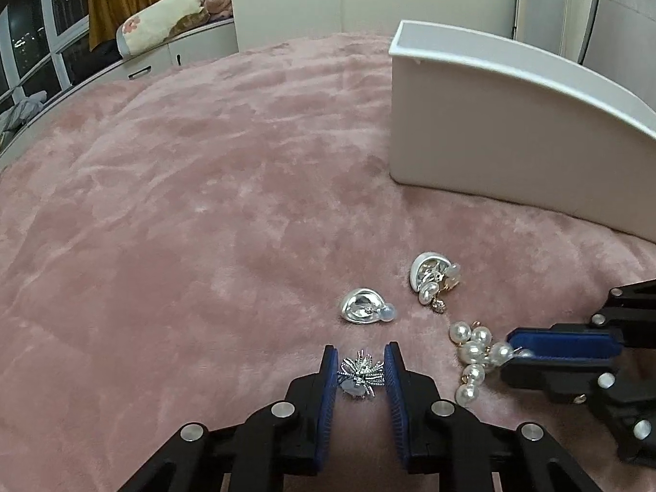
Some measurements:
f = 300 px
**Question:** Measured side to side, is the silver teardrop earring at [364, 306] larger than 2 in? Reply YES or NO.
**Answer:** NO

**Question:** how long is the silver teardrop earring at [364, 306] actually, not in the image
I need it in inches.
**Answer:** 1.0

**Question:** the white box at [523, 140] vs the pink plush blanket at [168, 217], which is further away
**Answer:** pink plush blanket

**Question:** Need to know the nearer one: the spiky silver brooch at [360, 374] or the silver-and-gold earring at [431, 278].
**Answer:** spiky silver brooch

